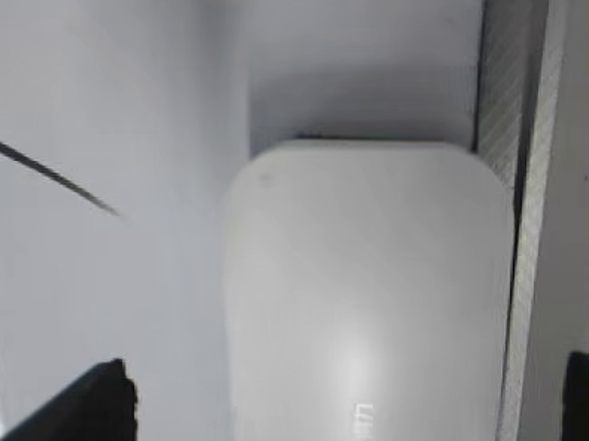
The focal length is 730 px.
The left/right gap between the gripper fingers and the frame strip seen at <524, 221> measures 5 cm to the right.
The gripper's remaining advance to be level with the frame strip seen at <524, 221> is 7 cm.
